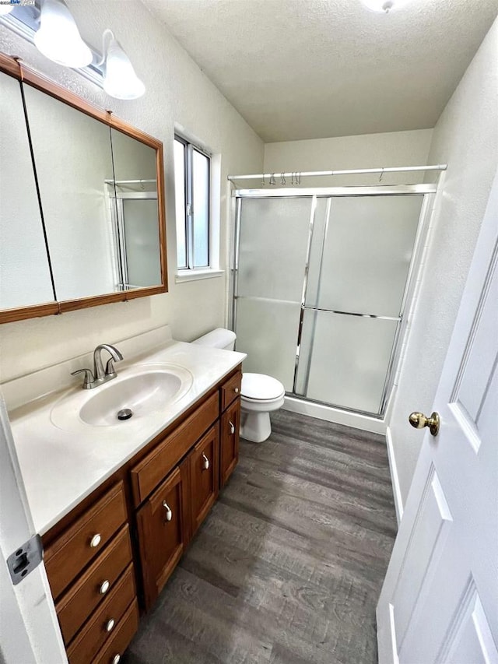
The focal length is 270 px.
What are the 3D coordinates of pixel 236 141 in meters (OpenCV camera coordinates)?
(-0.10, -1.51, 2.16)

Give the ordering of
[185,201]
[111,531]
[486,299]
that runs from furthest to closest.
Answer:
[185,201]
[111,531]
[486,299]

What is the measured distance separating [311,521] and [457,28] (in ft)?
8.26

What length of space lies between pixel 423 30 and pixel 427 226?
0.97 metres

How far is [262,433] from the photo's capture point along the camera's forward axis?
2.07m

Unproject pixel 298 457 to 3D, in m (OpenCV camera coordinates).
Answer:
(0.35, 0.89, 1.94)

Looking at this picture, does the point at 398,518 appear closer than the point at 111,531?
No

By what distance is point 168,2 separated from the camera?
3.91ft

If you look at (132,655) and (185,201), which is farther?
(185,201)

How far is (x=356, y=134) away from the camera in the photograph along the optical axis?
2.41 meters

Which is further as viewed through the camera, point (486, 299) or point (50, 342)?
point (50, 342)

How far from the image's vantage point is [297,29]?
131 cm

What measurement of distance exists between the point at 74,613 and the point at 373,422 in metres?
2.12

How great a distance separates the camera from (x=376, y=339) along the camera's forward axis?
84.6 inches

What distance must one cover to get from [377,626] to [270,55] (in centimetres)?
270

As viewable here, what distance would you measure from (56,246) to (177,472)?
37.9 inches

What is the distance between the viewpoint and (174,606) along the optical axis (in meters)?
1.11

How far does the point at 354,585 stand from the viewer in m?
1.21

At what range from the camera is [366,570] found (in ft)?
4.15

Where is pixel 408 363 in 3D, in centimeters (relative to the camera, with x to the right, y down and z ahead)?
(109, 21, 186)

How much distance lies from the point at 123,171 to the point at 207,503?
164cm

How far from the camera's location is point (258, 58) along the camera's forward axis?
59.4 inches

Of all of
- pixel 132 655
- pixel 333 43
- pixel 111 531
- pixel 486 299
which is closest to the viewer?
pixel 486 299
